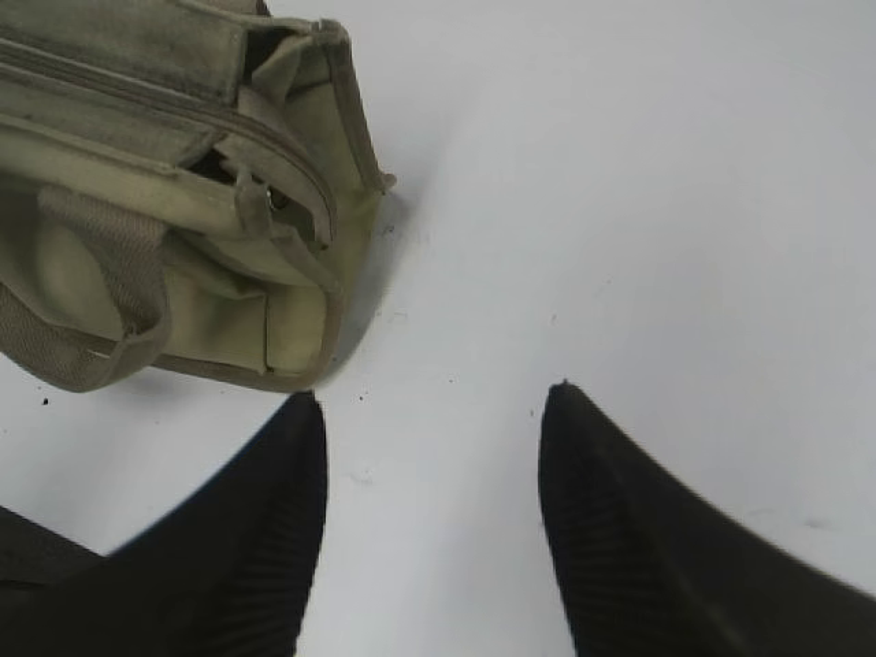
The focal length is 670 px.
sideways offset the bag near [164, 149] vs gripper
No need to be exact. left: 9 centimeters
What forward advance puts the fingertips level with the bag near [164, 149]? No need to be exact. about 15 centimeters
